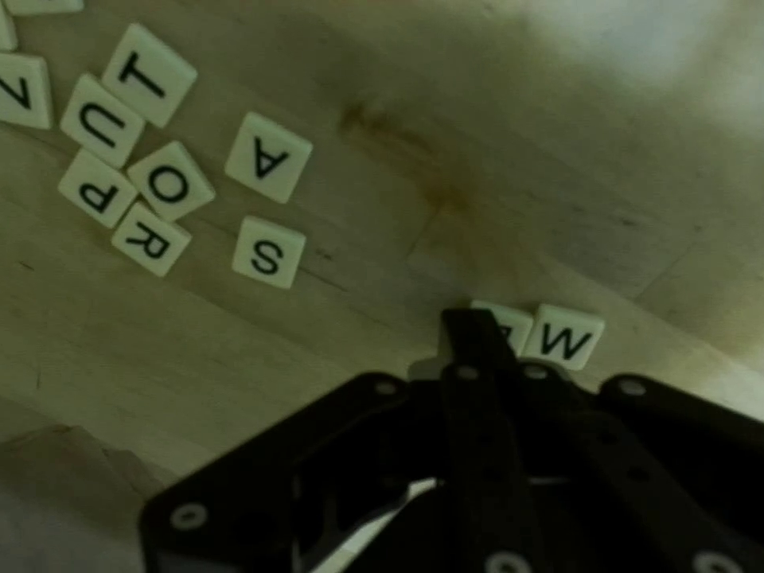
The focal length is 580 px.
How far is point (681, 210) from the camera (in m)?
0.148
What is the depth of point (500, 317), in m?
0.173
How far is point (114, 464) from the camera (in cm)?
24.4
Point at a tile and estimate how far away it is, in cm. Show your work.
Location: (270, 152)
Endpoints: (235, 141), (300, 174)
Span in the image = sqrt((300 - 235)^2 + (174 - 141)^2) = 73 px
Real span: about 1.9 cm
Depth = focal length * real span / span in the image = 580 * 1.9 / 73 = 15.1 cm
